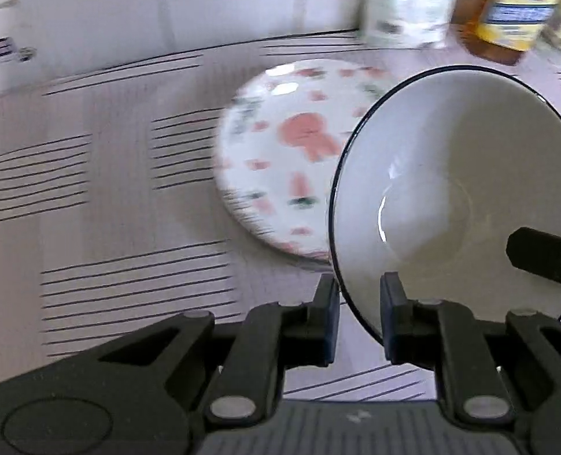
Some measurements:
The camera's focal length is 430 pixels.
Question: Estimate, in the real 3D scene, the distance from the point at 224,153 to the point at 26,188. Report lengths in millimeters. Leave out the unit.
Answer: 218

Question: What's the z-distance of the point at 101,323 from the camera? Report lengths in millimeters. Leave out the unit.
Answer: 344

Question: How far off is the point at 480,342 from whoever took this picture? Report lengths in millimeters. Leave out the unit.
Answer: 78

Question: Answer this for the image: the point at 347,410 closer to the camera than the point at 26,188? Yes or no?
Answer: Yes.

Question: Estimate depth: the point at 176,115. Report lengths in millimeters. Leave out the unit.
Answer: 423

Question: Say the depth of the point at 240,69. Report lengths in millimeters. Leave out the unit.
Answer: 447

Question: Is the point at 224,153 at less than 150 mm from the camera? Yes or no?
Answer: No.

